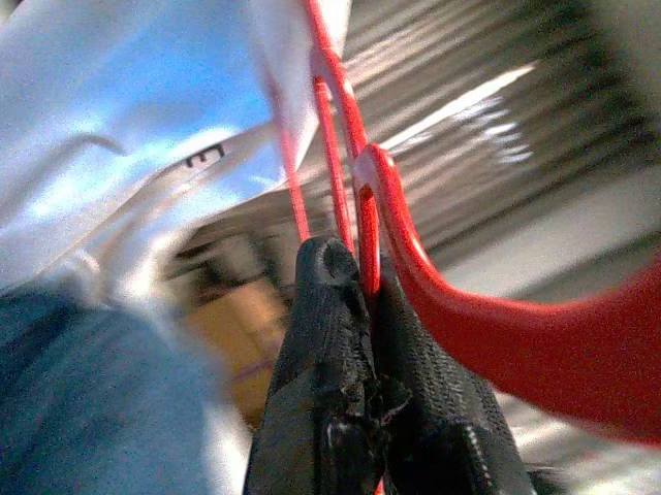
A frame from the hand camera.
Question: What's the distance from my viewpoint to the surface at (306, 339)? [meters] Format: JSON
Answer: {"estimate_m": 0.064}

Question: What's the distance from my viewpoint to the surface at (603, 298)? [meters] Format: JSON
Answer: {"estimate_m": 0.054}

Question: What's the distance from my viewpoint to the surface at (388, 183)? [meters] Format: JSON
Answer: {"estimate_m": 0.066}

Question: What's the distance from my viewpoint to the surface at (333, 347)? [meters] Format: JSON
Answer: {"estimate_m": 0.062}

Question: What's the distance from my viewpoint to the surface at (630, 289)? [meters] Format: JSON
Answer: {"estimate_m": 0.051}

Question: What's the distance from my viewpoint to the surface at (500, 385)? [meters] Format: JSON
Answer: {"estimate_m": 0.058}

